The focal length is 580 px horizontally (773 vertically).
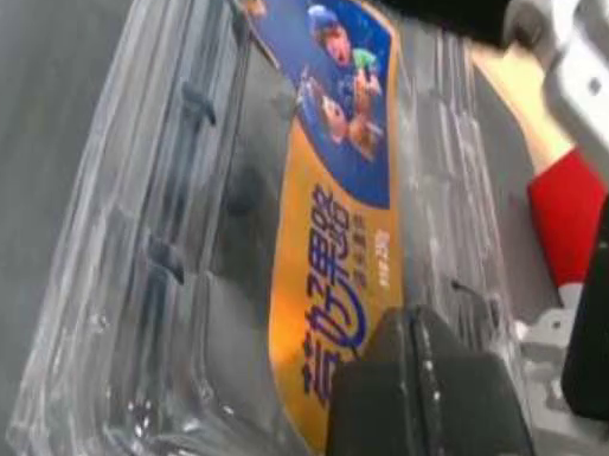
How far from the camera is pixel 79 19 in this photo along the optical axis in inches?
6.11

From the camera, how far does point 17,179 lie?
122mm

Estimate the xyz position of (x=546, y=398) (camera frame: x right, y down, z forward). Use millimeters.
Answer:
(66, 35, 149)

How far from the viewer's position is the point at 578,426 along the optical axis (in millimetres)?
138

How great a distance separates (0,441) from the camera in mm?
98

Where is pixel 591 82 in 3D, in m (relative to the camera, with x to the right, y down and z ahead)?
(0.049, -0.019, 0.096)

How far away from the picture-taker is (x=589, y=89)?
96 mm

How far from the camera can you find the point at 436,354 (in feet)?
0.373

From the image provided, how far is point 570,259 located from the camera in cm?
35.8

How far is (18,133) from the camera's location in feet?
0.417

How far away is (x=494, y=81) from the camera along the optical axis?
48.3 centimetres

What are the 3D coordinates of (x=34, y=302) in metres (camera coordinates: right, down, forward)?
(-0.050, 0.011, 0.113)
